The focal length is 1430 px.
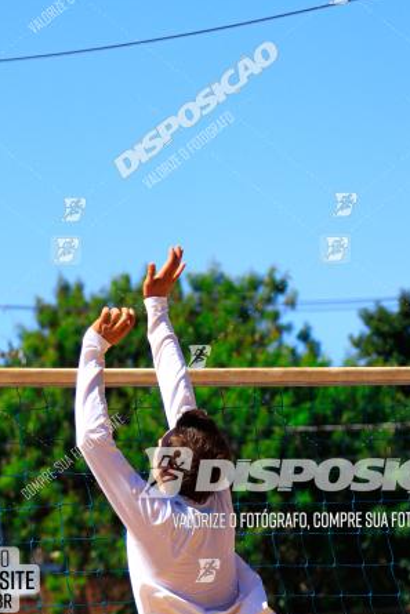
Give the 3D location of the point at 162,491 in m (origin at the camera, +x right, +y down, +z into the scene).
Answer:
(-0.14, 0.61, 4.70)

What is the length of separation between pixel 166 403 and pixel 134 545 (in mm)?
632

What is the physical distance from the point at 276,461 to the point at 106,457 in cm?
222

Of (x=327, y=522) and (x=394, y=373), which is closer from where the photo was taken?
(x=394, y=373)

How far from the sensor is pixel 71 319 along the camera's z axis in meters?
38.6

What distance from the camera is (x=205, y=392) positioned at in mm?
28613

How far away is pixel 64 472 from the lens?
7.53 m

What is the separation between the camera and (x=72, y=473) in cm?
798

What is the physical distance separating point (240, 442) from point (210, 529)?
2730 cm

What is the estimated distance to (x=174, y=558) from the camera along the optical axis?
15.1 feet

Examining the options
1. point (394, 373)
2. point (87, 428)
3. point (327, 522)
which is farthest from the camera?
point (327, 522)

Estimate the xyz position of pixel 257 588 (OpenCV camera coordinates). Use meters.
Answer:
(0.17, 0.94, 4.81)

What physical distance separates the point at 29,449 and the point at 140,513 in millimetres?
32105

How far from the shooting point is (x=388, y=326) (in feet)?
157

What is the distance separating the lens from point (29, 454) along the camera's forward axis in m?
35.9

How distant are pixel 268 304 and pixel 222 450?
3525 centimetres

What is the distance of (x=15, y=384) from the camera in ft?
19.6

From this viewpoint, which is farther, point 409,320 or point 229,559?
point 409,320

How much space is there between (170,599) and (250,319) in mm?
34535

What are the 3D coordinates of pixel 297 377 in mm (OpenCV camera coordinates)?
(394, 301, 6158)

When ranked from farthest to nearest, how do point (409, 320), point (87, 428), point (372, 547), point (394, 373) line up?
point (409, 320) > point (372, 547) > point (394, 373) > point (87, 428)

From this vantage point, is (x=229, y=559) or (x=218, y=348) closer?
(x=229, y=559)

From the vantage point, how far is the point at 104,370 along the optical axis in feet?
16.6
